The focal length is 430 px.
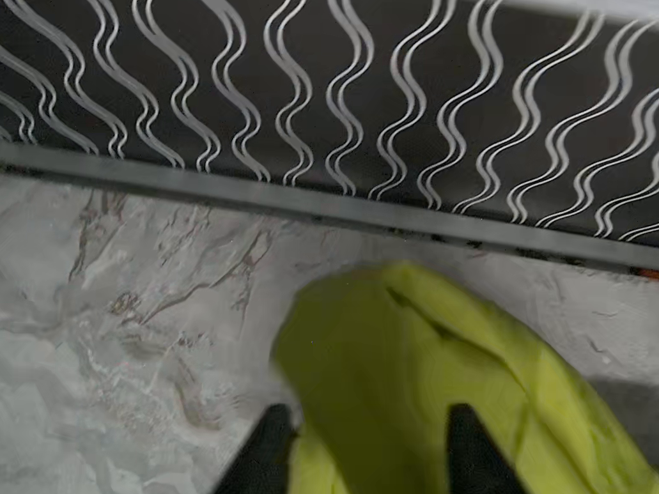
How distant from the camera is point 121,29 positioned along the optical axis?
28.6 centimetres

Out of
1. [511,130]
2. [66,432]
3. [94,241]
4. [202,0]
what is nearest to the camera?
[202,0]

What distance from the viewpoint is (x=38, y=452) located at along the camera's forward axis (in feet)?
1.062

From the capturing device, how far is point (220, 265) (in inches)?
14.46

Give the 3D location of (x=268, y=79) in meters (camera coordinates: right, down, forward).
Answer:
(-0.042, -0.112, 0.299)

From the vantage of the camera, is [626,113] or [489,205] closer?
[626,113]

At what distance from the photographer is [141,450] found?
322 millimetres

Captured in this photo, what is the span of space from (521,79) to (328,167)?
17.5 centimetres

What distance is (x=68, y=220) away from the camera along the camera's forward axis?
0.384 m

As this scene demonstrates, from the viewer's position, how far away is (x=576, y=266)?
375 millimetres

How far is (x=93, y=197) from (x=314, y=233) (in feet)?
0.634

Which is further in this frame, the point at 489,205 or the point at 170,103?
the point at 489,205

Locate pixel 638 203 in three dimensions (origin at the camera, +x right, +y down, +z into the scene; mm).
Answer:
(262, -34, 334)

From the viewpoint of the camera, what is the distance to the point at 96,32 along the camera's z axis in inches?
11.54

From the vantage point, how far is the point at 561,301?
13.79 inches

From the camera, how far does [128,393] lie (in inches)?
13.17

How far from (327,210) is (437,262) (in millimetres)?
108

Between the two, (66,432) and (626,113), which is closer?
(626,113)

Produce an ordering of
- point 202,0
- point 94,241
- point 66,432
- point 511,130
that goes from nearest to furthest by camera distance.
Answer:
point 202,0 → point 511,130 → point 66,432 → point 94,241

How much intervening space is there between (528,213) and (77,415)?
1.258 feet

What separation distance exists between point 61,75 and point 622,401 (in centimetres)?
48.9

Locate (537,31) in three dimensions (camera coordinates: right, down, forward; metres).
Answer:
(0.120, -0.116, 0.224)

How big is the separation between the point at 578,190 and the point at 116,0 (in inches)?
14.20
